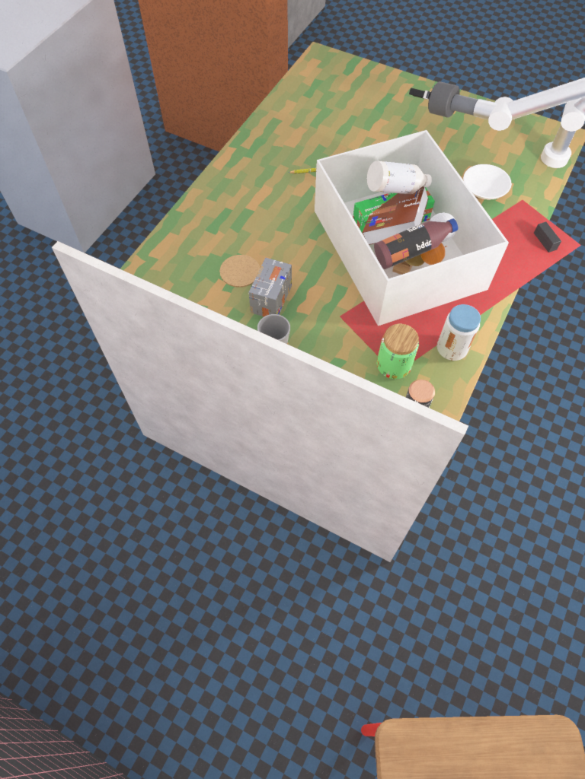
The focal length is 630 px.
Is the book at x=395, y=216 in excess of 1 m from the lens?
Yes
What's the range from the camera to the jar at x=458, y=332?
1.36 m
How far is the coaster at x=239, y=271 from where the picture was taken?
1.58 m
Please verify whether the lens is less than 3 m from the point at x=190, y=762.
Yes
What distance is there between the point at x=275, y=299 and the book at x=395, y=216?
0.36 m
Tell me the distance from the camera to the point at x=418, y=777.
1.30 m
